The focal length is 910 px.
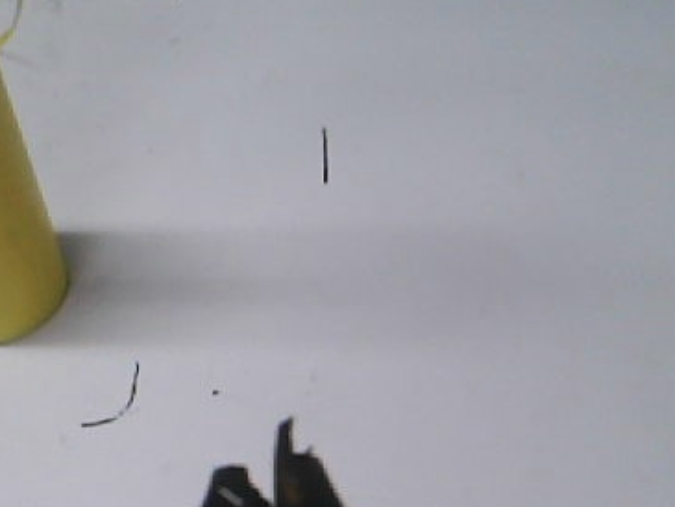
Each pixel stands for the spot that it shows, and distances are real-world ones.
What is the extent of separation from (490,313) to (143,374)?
0.155 m

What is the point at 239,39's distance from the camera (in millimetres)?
510

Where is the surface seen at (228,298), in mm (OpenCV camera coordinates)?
(-49, 20, 408)

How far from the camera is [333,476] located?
0.360m

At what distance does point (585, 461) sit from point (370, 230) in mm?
140

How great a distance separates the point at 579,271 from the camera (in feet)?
1.397

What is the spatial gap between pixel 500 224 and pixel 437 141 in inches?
2.32

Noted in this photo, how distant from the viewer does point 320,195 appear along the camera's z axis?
0.447m

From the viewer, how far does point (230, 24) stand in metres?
0.517

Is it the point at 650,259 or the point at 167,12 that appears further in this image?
the point at 167,12

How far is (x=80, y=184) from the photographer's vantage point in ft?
1.453

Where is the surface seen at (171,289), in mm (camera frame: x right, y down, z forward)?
(-76, 16, 410)

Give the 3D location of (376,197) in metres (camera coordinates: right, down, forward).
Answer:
(0.019, -0.027, 0.448)

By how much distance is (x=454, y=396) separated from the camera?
384 millimetres

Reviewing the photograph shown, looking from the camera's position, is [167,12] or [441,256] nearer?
[441,256]

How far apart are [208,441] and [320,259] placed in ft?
0.339

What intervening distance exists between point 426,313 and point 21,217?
178 mm

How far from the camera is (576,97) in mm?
492

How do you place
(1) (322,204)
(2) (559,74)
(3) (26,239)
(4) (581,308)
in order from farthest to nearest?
(2) (559,74) → (1) (322,204) → (4) (581,308) → (3) (26,239)

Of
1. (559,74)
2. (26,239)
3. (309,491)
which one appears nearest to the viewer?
(309,491)

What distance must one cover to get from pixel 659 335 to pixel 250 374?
17.6cm

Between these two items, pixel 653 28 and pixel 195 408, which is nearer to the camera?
pixel 195 408

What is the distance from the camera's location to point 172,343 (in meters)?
0.393
